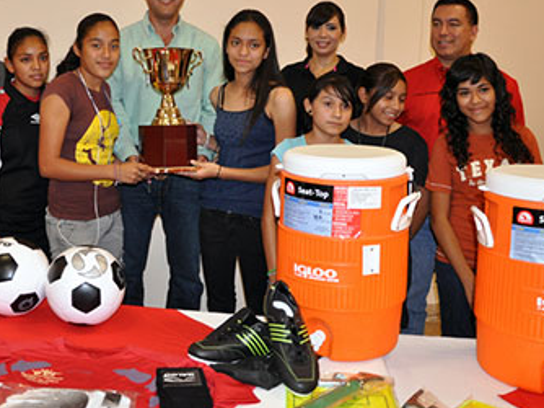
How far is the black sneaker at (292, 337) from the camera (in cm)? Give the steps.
Edges: (269, 286), (308, 394)
True size parallel to the image plane ≈ 29.5 cm
Size in the image = √((308 - 269)² + (394 - 286)²) = 115 px
Focal length ≈ 620 px
Depth = focal length · true size / size in the image = 620 · 29.5 / 115 = 159.0 cm
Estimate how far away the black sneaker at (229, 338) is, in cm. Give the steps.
Edges: (187, 348), (268, 336)
True size parallel to the image plane ≈ 22.5 cm
Size in the image = √((268 - 187)² + (348 - 336)²) = 82 px
Depth = focal length · true size / size in the image = 620 · 22.5 / 82 = 170.1 cm
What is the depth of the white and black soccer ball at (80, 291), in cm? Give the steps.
Edges: (45, 287), (125, 287)
True size parallel to the image plane ≈ 24.2 cm
Size in the image = 125 - 45 = 80 px
Depth = focal length · true size / size in the image = 620 · 24.2 / 80 = 187.6 cm
